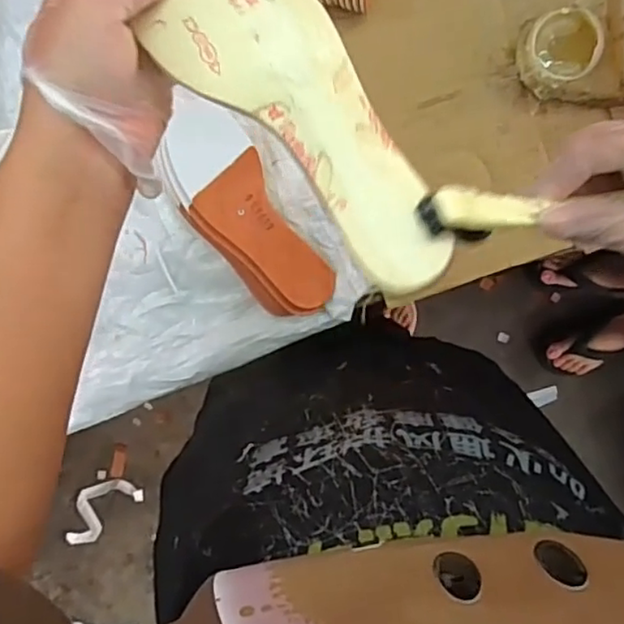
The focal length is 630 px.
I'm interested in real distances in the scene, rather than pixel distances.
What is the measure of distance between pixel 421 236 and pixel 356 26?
1.335 ft

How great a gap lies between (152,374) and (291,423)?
247mm

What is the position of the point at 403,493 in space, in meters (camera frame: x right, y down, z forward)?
(0.052, 0.101, 0.354)

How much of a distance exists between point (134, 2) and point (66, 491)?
1387mm

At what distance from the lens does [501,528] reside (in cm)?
32.4

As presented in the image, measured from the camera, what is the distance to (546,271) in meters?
1.355

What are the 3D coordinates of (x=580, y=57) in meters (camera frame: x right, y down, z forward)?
(0.273, -0.259, 0.600)

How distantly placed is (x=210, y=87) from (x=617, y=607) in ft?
0.922

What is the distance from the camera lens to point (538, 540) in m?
0.243

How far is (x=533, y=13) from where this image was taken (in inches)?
24.65

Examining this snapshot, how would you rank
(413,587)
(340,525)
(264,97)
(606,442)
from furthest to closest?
1. (606,442)
2. (340,525)
3. (264,97)
4. (413,587)

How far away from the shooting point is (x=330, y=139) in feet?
1.036

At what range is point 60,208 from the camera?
29.7cm

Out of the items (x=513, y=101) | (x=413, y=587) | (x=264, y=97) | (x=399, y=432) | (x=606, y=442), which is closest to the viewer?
(x=413, y=587)

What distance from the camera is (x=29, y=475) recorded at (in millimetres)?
323

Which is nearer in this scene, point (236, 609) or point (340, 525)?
point (236, 609)

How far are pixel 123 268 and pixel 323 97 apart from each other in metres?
0.418

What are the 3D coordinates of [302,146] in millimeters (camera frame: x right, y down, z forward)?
(-5, -85, 316)

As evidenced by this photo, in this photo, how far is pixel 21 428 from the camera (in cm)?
31.6

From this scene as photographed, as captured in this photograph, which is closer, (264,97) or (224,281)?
(264,97)

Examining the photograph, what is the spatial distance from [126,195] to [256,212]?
1.102ft

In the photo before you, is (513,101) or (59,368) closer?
(59,368)

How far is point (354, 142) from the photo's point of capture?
0.317 metres
